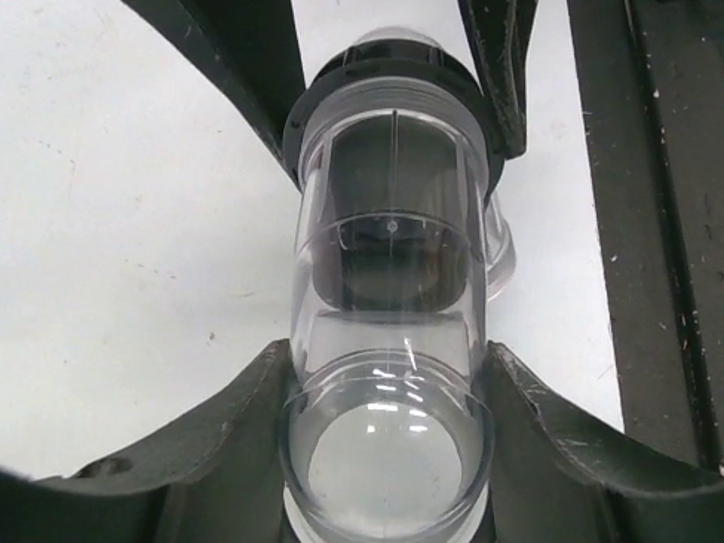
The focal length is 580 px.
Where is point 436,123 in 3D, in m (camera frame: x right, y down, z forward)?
(0.021, -0.041, 0.159)

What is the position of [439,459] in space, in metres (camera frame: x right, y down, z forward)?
(0.015, 0.036, 0.110)

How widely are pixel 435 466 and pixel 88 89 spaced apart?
19.63 inches

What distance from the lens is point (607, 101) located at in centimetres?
34.1

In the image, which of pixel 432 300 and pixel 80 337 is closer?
pixel 432 300

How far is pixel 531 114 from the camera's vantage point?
35.4 centimetres

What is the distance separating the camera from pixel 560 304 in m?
0.313

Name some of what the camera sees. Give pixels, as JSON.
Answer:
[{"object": "clear plastic tube", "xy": [389, 282]}]

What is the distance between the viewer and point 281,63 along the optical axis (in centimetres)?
18.7

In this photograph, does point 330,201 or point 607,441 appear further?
point 330,201

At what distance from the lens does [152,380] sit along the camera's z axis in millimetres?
389

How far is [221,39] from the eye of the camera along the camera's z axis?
0.521 ft

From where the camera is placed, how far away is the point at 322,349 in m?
0.127

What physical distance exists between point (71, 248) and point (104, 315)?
0.069 m

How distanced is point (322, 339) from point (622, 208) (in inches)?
9.89

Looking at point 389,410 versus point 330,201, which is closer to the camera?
point 389,410

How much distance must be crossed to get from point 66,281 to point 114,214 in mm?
61

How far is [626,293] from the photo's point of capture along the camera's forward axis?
30.4 centimetres
